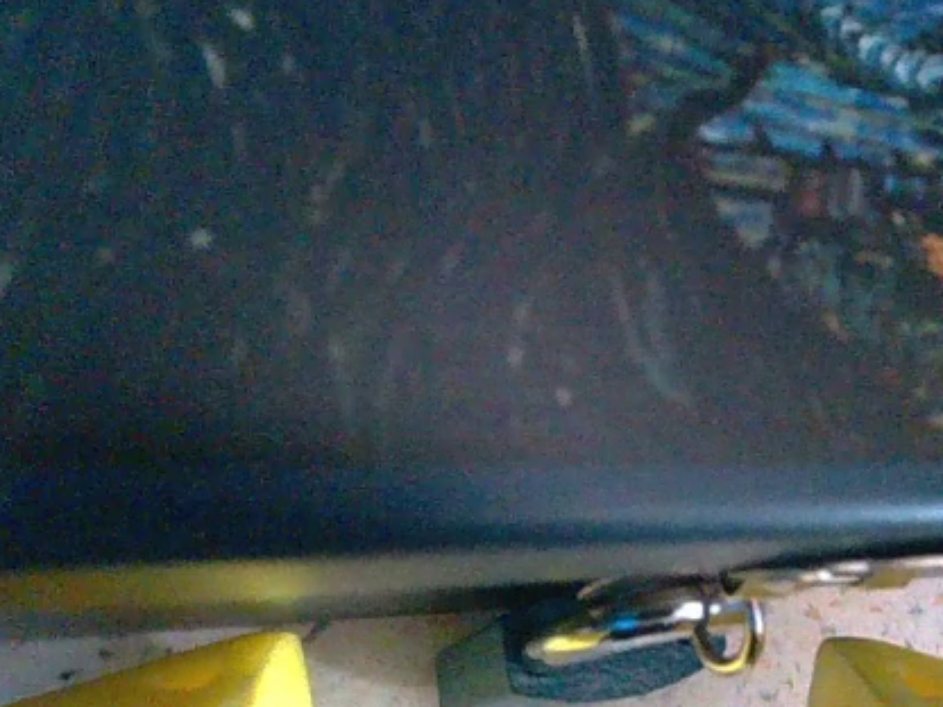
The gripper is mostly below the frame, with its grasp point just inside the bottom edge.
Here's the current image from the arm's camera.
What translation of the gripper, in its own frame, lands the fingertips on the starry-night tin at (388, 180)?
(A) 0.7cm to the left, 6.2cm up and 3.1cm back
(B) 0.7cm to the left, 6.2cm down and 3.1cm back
A
